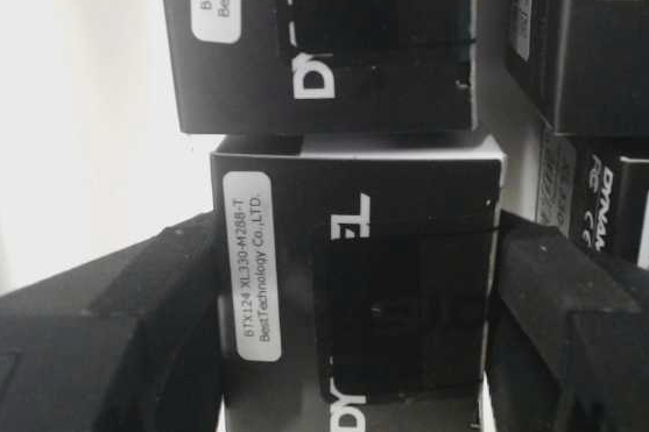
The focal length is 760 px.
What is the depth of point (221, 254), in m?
0.12
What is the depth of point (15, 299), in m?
0.10
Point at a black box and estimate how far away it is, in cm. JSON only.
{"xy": [354, 255], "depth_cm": 12.1}
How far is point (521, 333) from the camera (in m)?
0.12
